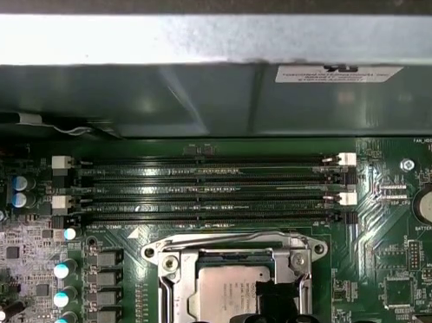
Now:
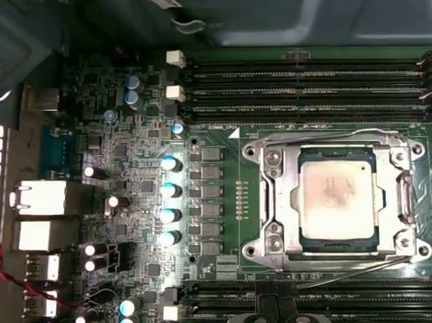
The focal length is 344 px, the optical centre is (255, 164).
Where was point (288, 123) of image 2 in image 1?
[189, 222]
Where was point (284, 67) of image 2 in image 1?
[183, 166]
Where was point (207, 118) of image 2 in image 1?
[104, 218]
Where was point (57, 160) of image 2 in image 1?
out of view
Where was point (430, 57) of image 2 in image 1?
[333, 159]
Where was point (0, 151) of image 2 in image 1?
out of view
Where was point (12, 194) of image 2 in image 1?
out of view
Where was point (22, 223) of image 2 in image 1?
out of view
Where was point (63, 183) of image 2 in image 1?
out of view
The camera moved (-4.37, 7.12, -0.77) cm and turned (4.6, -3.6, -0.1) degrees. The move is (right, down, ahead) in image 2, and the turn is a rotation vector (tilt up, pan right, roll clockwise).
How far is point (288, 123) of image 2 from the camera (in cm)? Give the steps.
Match in image 1: (189, 222)
Lens distortion: small
Corrected for the turn = (189, 222) rotated by (-4.6, 3.6, 0.1) degrees = (210, 250)
Shift in y = 250 - 123 = 127 px
Pixels from centre = 250 - 164 = 86 px
Depth = (focal length * move down - pixels from centre * move ahead) / shift = (344 * 7.12 - 86 * (-0.77)) / 127 = (2449.28 - (-66.22)) / 127 = 2515.5 / 127 = 19.8 cm
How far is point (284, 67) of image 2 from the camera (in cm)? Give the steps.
Match in image 1: (183, 166)
Lens distortion: small
Corrected for the turn = (183, 166) rotated by (-4.6, 3.6, 0.1) degrees = (205, 193)
Shift in y = 193 - 67 = 126 px
Pixels from centre = 193 - 164 = 29 px
Depth = (focal length * move down - pixels from centre * move ahead) / shift = (344 * 7.12 - 29 * (-0.77)) / 126 = (2449.28 - (-22.33)) / 126 = 2471.61 / 126 = 19.6 cm
